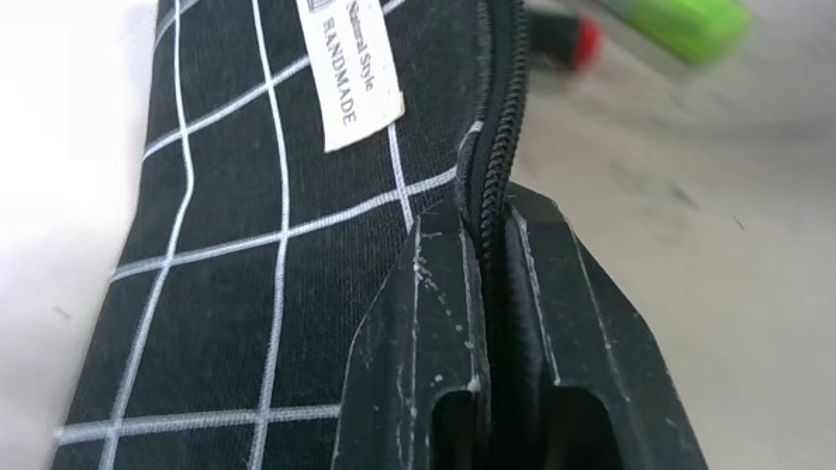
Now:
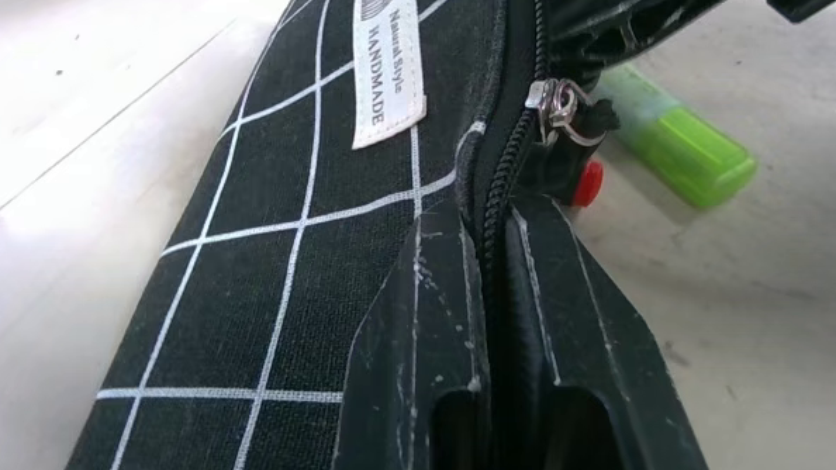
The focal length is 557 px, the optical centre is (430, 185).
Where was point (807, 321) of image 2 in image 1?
[807, 155]
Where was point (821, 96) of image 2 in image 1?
out of view
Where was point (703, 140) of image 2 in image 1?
out of view
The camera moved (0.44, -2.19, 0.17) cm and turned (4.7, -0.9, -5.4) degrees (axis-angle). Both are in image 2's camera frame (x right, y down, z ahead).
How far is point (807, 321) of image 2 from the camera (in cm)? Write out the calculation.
Match in image 1: (807, 155)
Lens distortion: small
Corrected for the turn = (807, 155) rotated by (-4.7, 0.9, 5.4) degrees = (820, 237)
Parallax in y = 237 - 321 = -84 px
Pixels from centre = 237 - 185 = 52 px
Depth = (focal length * move down - pixels from centre * move ahead) / parallax = (557 * (-2.19) - 52 * 0.17) / (-84) = (-1219.83 - 8.84) / (-84) = -1228.67 / (-84) = 14.6 cm
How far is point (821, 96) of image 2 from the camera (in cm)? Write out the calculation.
Match in image 1: out of view, so can't triangulate
Estimated depth ~ 19.7 cm
